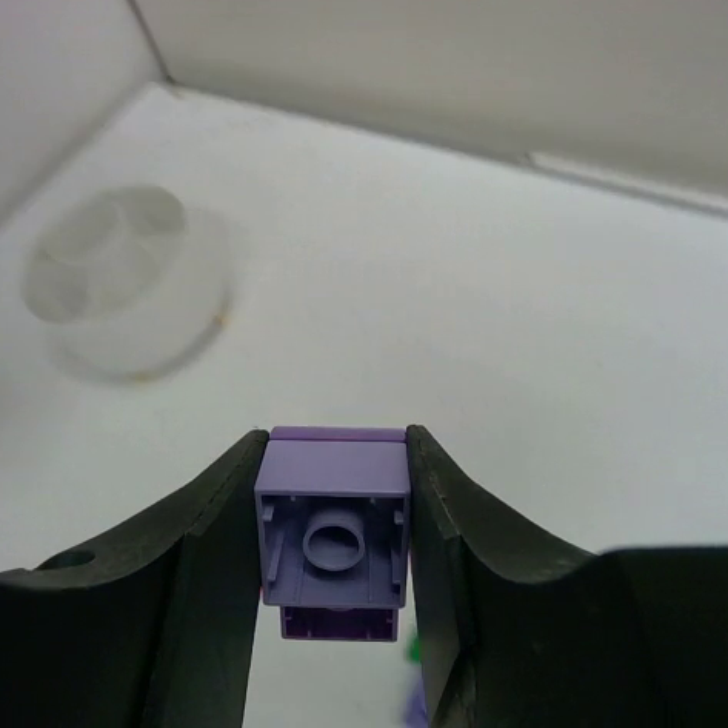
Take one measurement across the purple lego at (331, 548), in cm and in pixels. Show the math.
Physical size ≈ 5.3 cm
Edge pixels: (329, 639), (334, 429)
Size in the image = √((334 − 329)² + (639 − 429)²) = 210 px
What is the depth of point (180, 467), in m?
0.471
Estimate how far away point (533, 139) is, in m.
0.566
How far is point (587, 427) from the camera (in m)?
0.414
